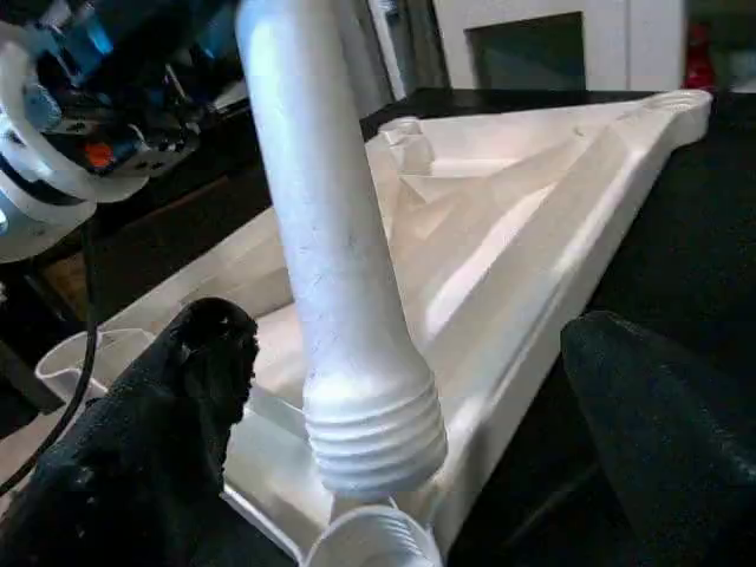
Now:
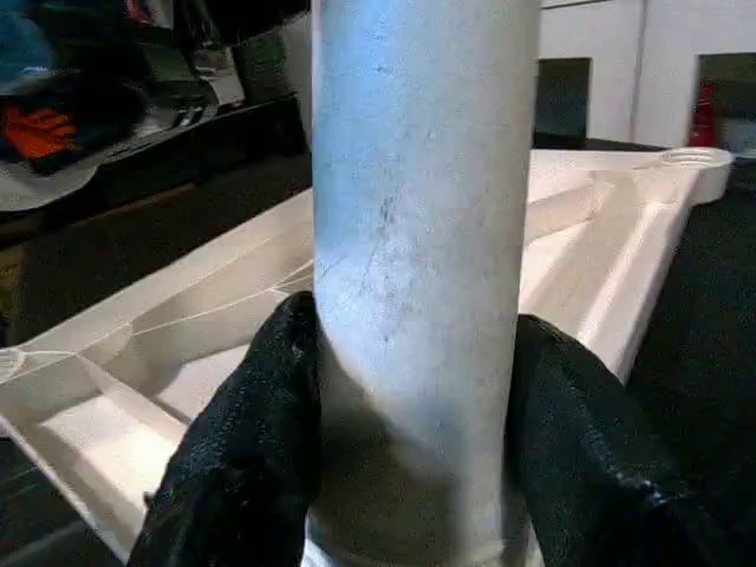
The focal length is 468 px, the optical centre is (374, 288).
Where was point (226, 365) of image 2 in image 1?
hidden
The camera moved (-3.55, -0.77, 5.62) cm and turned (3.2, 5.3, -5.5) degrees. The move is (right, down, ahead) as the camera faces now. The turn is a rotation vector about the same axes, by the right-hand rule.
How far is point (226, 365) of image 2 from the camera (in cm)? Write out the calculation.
Match in image 1: hidden, so can't triangulate
Estimated depth ≈ 28.2 cm
